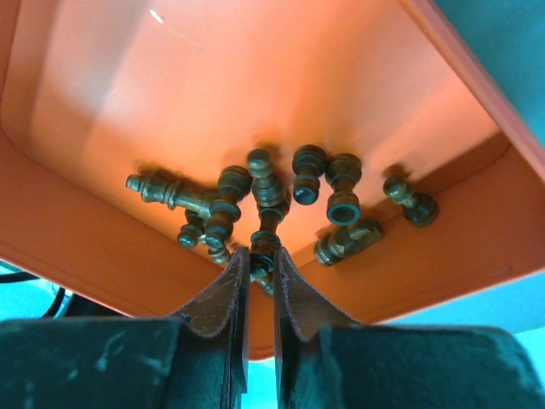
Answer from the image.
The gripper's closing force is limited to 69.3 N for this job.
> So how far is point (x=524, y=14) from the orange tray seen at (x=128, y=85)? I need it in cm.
Just about 14.8 centimetres.
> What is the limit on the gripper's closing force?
The closing force is limited to 69.3 N.
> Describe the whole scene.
A black two-fingered gripper reaches down into an orange container holding a loose cluster of dark chess pieces. Most of the pieces lie along one side of the container, and the surface outside it is blue-green.
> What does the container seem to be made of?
Smooth plastic
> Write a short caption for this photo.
Gripper reaching for dark chess pieces
